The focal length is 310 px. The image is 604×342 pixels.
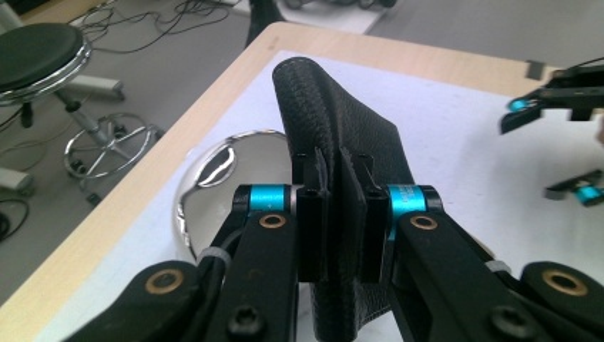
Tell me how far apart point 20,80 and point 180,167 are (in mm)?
715

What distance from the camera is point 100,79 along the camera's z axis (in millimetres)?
1489

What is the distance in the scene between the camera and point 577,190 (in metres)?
0.25

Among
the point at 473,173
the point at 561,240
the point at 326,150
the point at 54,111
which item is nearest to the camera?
the point at 326,150

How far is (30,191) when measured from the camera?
1.20 m

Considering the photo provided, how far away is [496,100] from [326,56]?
10.29 inches

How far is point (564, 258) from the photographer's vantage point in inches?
11.02

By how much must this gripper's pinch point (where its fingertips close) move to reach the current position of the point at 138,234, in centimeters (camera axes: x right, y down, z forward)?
(-18.5, 6.1, 21.7)

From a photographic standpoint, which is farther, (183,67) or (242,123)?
(183,67)

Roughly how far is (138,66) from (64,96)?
0.75 metres

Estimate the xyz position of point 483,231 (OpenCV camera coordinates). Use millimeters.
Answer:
(178, 59, 301)

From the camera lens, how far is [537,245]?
28.9 cm

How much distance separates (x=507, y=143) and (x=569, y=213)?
9.8 cm

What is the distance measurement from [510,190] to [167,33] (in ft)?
6.46

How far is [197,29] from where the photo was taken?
1.80m

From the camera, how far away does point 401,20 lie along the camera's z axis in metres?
1.60

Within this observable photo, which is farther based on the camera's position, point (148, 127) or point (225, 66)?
point (225, 66)

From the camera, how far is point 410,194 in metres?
0.09

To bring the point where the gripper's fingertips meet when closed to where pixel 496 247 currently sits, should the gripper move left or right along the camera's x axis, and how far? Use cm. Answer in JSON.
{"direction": "right", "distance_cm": 17.5}

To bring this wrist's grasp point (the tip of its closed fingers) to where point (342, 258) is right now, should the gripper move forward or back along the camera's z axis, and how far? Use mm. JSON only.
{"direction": "back", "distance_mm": 18}

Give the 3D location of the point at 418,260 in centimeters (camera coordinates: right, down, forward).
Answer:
(2.3, 1.8, 6.2)

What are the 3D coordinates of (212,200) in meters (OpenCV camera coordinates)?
(-0.065, 0.021, 0.223)

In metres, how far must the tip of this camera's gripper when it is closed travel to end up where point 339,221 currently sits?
0.02

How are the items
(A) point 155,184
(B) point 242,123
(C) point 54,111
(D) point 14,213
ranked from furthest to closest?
(C) point 54,111 → (D) point 14,213 → (B) point 242,123 → (A) point 155,184

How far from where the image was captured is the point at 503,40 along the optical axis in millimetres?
1431

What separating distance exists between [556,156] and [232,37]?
168.3 centimetres

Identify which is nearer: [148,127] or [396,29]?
[148,127]
